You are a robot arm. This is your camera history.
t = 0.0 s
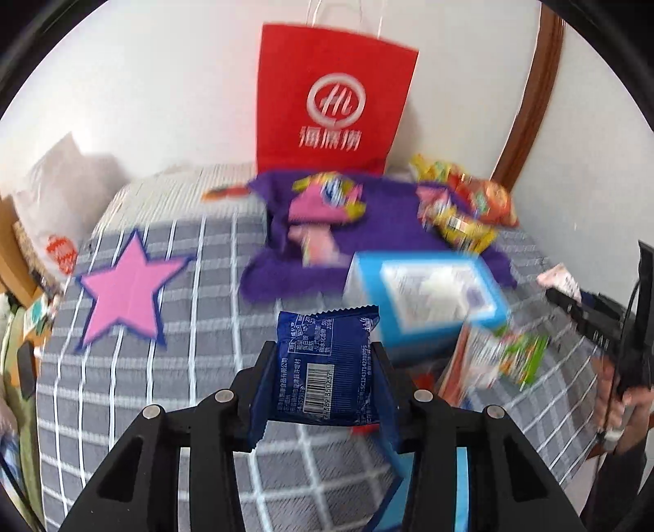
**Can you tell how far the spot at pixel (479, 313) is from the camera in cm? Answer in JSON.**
{"answer_cm": 19.8}

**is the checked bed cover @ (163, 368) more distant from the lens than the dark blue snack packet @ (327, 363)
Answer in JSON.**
{"answer": true}

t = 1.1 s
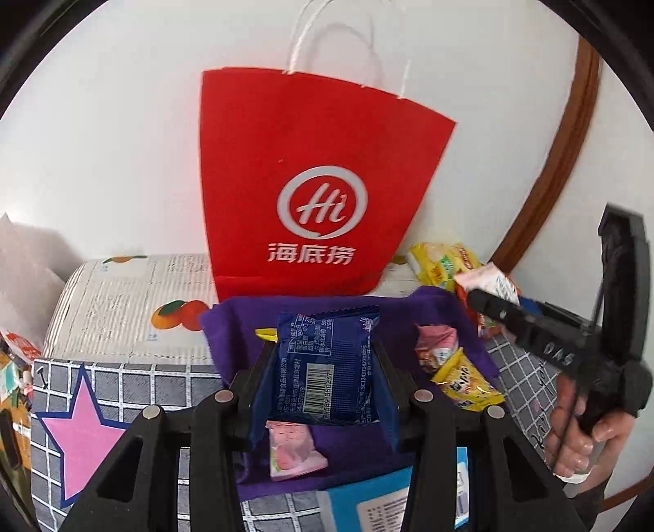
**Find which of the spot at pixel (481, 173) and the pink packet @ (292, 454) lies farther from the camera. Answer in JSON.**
{"answer": "spot at pixel (481, 173)"}

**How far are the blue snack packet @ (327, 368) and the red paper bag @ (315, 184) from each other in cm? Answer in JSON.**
{"answer_cm": 16.2}

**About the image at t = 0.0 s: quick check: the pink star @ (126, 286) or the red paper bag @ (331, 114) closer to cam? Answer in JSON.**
{"answer": "pink star"}

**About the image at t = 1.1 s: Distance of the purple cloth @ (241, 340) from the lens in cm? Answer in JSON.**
{"answer_cm": 26.2}

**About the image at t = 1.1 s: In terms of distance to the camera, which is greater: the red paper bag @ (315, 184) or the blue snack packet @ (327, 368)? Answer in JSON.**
{"answer": "red paper bag"}

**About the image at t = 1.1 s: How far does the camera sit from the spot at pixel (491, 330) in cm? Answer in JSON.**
{"answer_cm": 34.0}

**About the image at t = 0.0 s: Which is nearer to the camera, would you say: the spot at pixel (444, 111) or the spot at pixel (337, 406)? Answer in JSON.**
{"answer": "spot at pixel (337, 406)"}

